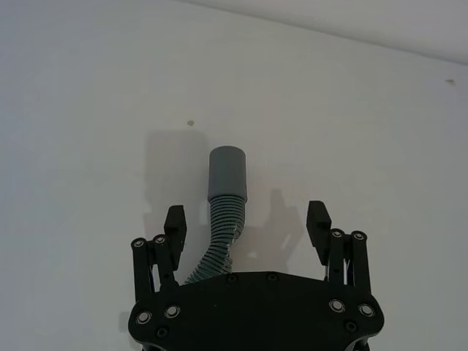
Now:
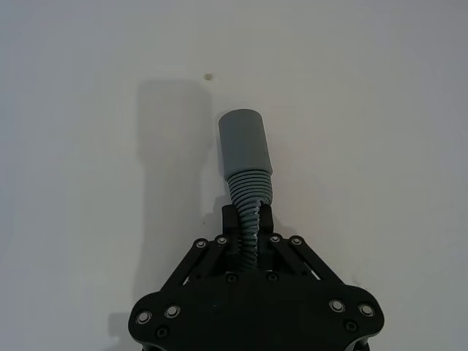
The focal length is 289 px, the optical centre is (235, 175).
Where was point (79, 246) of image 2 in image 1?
[78, 267]
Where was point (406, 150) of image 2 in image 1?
[358, 178]
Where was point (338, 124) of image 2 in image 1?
[298, 159]
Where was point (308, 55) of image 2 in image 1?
[272, 103]
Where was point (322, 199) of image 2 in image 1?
[286, 221]
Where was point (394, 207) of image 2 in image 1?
[349, 227]
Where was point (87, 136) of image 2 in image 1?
[88, 174]
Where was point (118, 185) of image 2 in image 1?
[113, 214]
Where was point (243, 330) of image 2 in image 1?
on the gripper
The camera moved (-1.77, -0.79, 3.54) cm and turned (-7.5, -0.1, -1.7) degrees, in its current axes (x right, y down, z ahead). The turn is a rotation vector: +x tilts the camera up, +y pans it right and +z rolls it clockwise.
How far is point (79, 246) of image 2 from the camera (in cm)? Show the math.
Match in image 1: (78, 267)
Lens distortion: small
Without the rotation = (78, 267) rotated by (7.5, 0.1, 1.7) degrees = (81, 222)
Disparity in y = 222 − 246 = -24 px
Pixels from centre = 222 − 175 = 47 px
Depth = (focal length × move down − pixels from centre × move ahead) / disparity = (289 × (-0.79) − 47 × 3.54) / (-24) = (-228.31 − 166.38) / (-24) = -394.69 / (-24) = 16.4 cm
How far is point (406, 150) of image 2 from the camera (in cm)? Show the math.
Match in image 1: (358, 178)
Lens distortion: small
Without the rotation = (358, 178) rotated by (7.5, 0.1, 1.7) degrees = (360, 144)
Disparity in x = 360 − 406 = -46 px
Pixels from centre = 360 − 235 = 125 px
Depth = (focal length × move right − pixels from centre × move ahead) / disparity = (289 × (-1.77) − 125 × 3.54) / (-46) = (-511.53 − 442.5) / (-46) = -954.03 / (-46) = 20.7 cm
